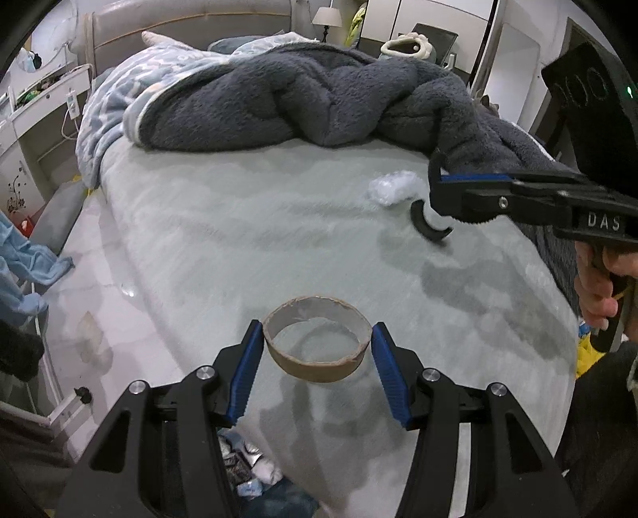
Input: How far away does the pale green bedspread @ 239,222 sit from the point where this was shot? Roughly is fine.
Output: 219 mm
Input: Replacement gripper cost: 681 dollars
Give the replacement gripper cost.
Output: 681 dollars
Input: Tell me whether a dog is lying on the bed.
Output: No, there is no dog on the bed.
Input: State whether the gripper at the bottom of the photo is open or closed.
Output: The gripper is open, with its two jaws apart on either side of a tape roll.
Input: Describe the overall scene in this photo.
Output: A bedroom is seen from a gripper camera, with the gripper's blue-padded jaws on either side of a roll of tape above a pale bed. A fluffy grey blanket is bunched toward the head of the bed, and a hand at the right holds another black gripper. White furniture and a lamp are visible in the background.
